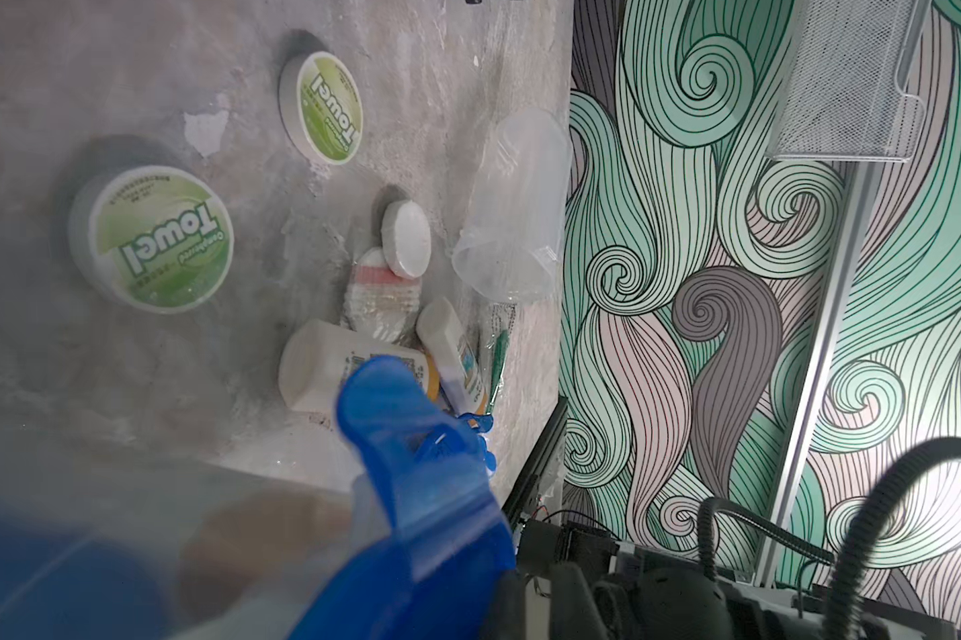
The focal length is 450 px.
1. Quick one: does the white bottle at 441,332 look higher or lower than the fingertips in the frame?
Higher
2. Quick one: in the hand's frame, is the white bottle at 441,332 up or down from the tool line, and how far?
Down: 5.7 cm
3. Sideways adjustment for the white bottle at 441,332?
Left: 6.3 cm
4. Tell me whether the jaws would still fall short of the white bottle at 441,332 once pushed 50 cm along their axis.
No
